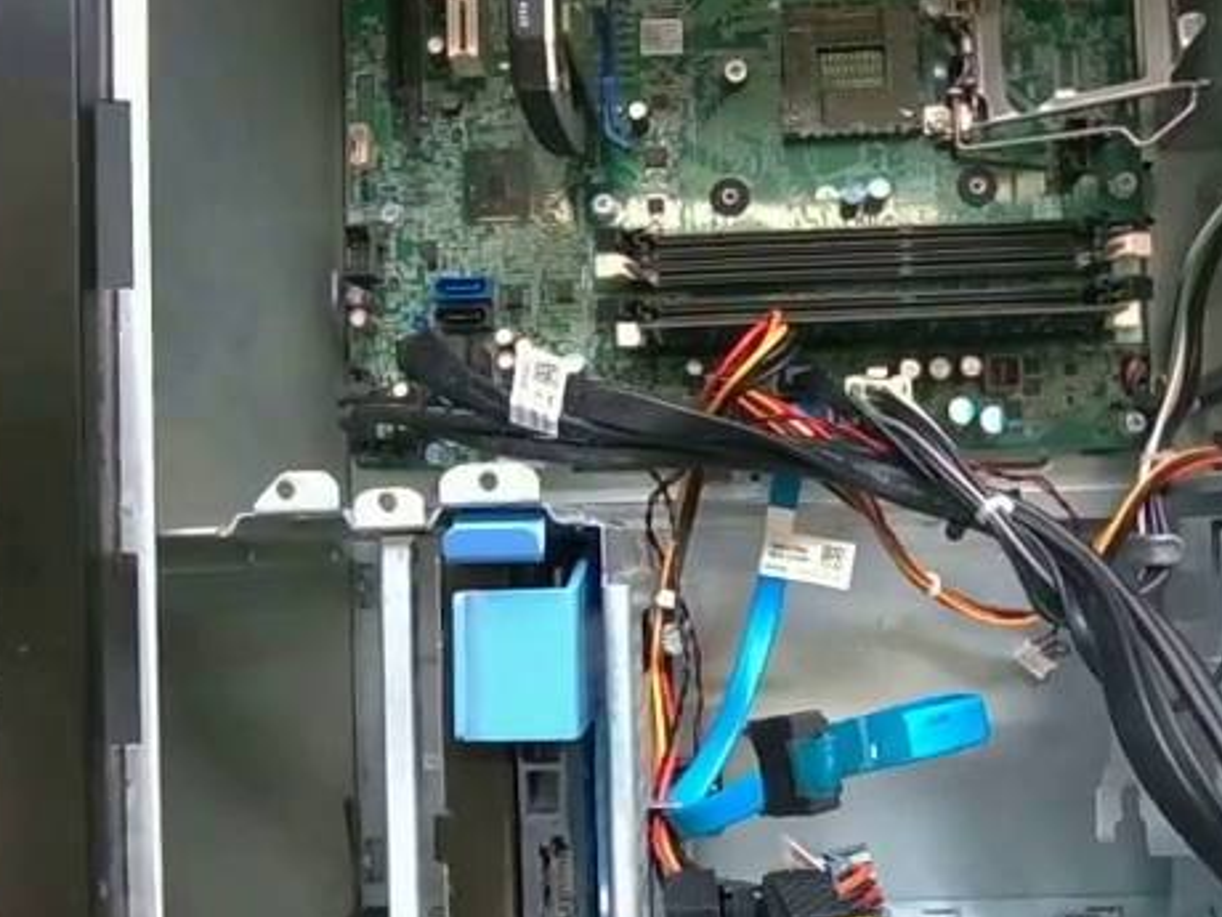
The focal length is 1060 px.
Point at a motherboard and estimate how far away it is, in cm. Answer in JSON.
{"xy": [662, 102], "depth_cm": 32.4}
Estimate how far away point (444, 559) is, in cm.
18.0
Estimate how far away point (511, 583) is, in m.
0.19
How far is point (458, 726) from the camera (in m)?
0.18
